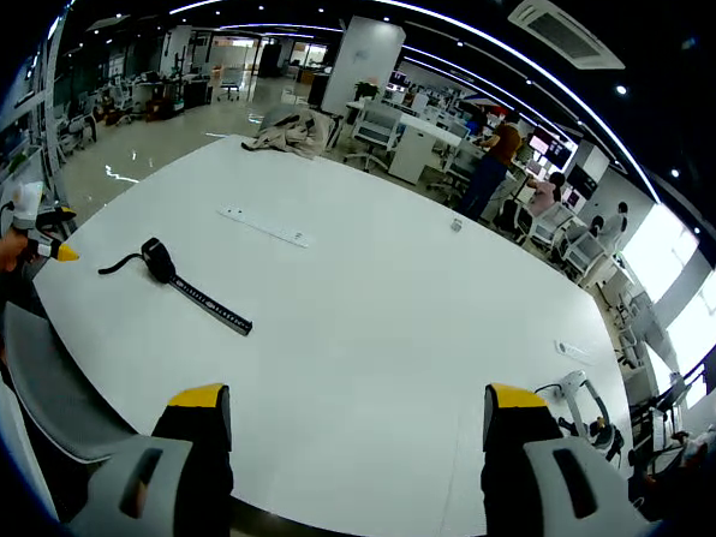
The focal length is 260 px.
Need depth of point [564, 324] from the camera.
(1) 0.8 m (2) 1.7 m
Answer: (1)
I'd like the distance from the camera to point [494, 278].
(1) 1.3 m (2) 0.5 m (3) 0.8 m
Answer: (3)
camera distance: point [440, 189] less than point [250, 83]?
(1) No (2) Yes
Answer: (2)
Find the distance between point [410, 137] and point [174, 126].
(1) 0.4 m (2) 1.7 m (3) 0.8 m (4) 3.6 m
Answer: (4)
